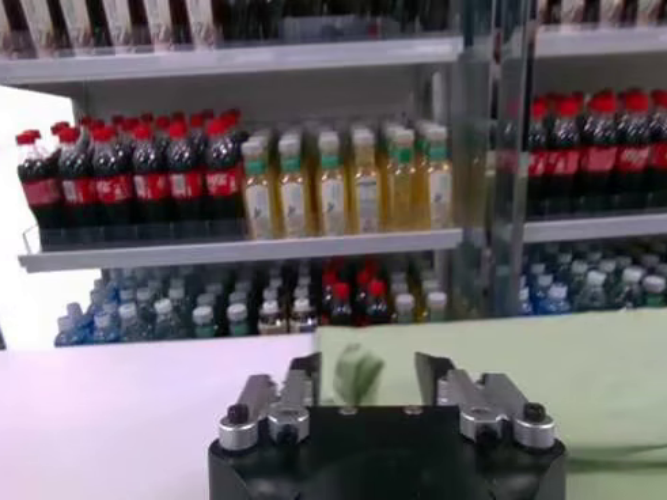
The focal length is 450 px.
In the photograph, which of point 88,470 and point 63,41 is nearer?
point 88,470

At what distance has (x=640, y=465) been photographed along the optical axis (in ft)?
0.744

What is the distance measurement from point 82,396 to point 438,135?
2.470ft

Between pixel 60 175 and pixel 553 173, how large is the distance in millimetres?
973

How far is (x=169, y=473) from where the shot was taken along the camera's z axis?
0.243m

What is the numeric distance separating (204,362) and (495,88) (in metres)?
0.659

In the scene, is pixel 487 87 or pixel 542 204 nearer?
pixel 487 87

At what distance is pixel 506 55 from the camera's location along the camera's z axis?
72.7cm

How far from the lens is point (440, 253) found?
1.123 metres

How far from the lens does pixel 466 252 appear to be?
0.901 meters

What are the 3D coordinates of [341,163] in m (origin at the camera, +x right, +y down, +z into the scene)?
(0.017, -0.172, 0.899)

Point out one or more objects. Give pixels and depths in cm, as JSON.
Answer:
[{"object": "green cloth", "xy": [587, 387], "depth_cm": 28.6}]

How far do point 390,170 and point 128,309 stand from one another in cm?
61.4

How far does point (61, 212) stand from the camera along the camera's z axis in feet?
2.953

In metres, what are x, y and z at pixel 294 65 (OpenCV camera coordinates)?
(-0.072, -0.339, 0.832)

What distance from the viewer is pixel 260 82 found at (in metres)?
1.134

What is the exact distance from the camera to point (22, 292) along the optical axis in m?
1.634
